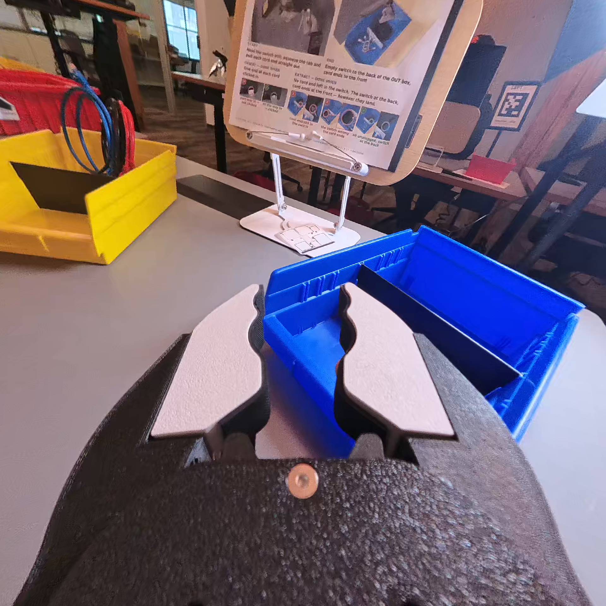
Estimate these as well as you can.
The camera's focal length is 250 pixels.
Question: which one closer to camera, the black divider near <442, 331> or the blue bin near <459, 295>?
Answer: black divider

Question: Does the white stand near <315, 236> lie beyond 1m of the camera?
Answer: nope

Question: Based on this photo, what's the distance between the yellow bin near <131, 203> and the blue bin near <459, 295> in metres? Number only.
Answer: 0.513

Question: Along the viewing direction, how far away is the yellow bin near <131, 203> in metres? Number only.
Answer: 0.387

